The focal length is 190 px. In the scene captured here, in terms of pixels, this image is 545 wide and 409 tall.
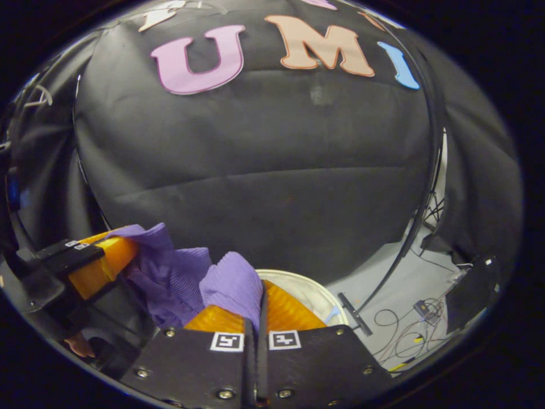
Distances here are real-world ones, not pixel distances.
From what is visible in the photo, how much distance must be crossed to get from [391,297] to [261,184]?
0.925m

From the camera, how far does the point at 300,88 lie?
1.319 ft

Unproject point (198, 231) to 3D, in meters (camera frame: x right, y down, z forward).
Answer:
(-0.229, 0.095, 0.523)

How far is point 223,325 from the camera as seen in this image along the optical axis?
0.076m

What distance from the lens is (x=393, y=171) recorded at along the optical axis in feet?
1.765

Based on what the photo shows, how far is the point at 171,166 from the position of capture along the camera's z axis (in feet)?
1.421

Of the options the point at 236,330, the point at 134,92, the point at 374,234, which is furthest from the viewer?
the point at 374,234

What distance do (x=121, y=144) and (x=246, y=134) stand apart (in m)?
0.377

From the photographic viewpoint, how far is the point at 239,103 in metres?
0.400

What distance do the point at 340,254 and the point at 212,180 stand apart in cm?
57.4

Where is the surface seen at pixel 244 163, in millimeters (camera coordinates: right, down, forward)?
(-73, -124, 469)

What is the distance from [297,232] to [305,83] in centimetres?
52.1

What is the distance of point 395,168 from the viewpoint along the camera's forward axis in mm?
534

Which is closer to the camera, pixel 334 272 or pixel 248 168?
pixel 248 168

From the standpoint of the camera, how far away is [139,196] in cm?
43.6

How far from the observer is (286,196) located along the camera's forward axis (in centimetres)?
52.4

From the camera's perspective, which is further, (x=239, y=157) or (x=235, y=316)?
(x=239, y=157)

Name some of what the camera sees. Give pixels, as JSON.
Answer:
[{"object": "soft purple ribbed knit garment", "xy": [184, 278]}]
